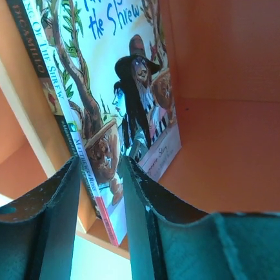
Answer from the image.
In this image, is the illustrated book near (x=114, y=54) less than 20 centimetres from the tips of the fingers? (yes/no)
Yes

